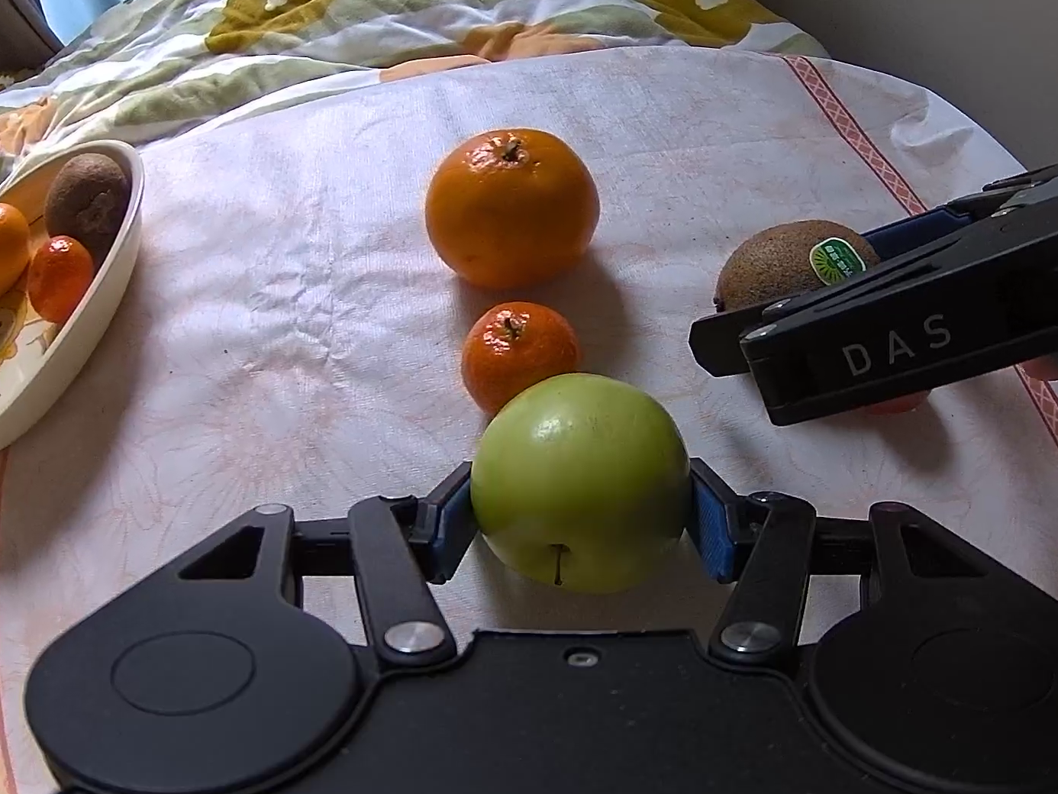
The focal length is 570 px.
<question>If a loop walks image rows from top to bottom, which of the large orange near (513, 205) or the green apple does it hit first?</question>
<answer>The large orange.</answer>
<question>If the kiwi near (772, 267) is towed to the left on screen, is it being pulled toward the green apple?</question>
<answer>Yes.</answer>
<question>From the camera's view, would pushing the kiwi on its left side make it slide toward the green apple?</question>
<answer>No.</answer>
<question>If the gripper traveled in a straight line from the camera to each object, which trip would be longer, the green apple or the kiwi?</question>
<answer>The kiwi.</answer>
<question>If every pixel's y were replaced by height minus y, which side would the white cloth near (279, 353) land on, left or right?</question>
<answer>Left.</answer>
